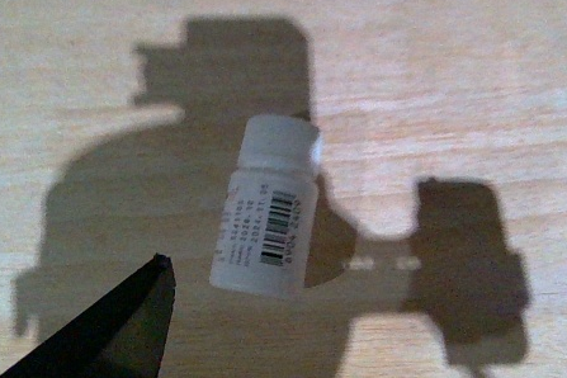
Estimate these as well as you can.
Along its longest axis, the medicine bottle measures 6 centimeters.
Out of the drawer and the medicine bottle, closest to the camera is the medicine bottle.
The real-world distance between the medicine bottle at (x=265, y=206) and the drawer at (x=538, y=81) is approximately 12 centimeters.
